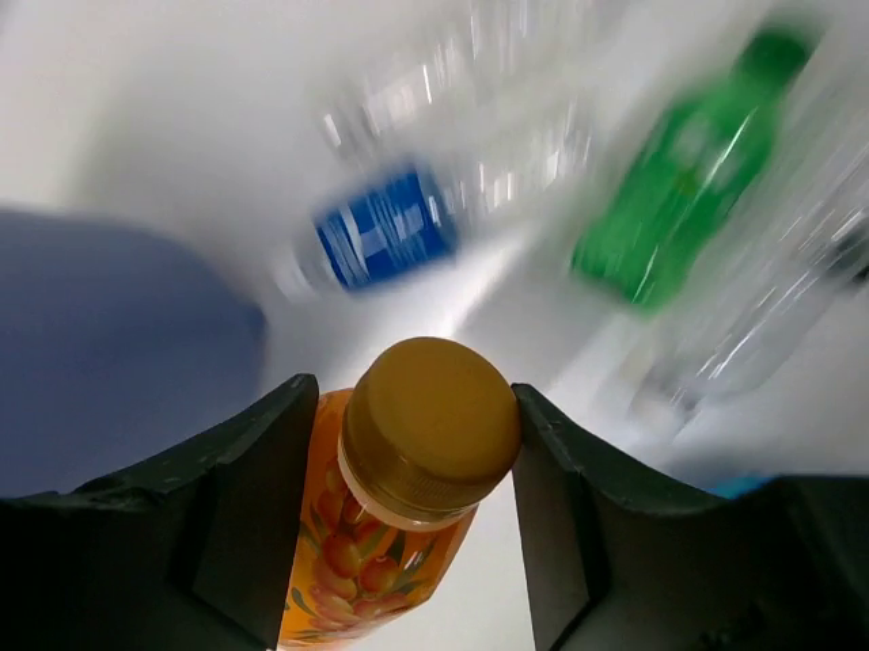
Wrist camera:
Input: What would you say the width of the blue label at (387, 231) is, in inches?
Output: About 2.0 inches.
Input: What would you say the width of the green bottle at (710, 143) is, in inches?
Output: About 2.1 inches.
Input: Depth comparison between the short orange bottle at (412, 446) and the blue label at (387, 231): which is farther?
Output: The blue label.
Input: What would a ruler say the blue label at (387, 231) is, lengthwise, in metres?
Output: About 0.073 metres.
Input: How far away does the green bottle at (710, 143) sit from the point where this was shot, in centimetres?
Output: About 25.2 centimetres.
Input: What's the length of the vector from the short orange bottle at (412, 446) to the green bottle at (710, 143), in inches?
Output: About 8.9 inches.
